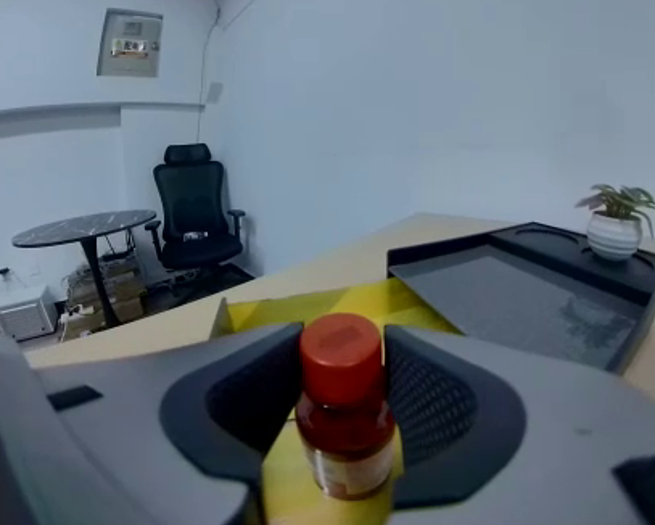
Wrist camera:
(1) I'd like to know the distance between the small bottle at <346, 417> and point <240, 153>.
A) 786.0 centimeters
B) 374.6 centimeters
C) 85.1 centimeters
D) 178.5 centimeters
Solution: D) 178.5 centimeters
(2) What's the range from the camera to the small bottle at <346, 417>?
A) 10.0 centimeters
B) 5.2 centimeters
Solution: A) 10.0 centimeters
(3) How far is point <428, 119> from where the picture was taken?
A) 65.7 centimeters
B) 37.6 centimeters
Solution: A) 65.7 centimeters
